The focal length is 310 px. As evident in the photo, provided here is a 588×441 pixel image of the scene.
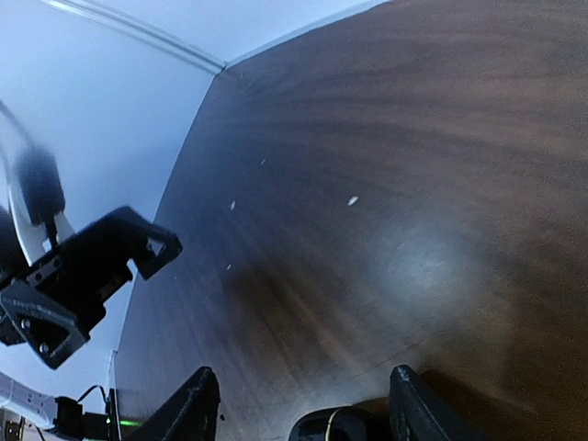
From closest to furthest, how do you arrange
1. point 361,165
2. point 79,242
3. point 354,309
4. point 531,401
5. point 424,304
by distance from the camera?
point 531,401, point 424,304, point 354,309, point 361,165, point 79,242

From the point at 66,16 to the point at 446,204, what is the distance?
71.6 cm

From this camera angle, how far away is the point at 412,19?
0.145 m

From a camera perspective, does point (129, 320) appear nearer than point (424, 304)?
No

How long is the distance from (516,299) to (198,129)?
488mm

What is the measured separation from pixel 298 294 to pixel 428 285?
73 millimetres

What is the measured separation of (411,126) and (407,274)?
0.065 metres

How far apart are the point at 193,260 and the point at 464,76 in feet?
0.904

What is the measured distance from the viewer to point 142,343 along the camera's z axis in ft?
1.298

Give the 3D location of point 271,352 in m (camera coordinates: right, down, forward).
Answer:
(-0.015, 0.072, 0.157)

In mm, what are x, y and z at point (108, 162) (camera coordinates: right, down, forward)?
(-384, -114, 545)

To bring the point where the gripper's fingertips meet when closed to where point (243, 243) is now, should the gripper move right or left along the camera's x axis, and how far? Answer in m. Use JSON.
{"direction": "left", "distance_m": 0.041}

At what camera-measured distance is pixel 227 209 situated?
0.263 meters

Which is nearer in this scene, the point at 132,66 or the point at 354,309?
the point at 354,309

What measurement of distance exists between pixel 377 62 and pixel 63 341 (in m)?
0.252

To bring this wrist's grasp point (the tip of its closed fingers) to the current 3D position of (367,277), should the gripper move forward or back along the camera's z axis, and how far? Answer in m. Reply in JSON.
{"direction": "forward", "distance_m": 0.031}

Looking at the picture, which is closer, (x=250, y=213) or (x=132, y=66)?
(x=250, y=213)

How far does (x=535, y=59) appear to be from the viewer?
83 millimetres

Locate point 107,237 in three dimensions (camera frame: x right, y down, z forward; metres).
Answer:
(-0.161, 0.016, 0.228)

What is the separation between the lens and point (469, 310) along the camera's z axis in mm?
85

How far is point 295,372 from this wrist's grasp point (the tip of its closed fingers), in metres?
0.050

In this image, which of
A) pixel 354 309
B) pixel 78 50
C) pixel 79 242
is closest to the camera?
pixel 354 309

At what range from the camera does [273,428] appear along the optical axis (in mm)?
136

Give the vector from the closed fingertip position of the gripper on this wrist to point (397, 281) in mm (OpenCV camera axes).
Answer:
(35, -31, 19)

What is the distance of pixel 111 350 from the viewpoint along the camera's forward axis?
0.642 m

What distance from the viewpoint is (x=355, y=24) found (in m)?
0.193

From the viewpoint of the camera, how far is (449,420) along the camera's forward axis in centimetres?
5.7
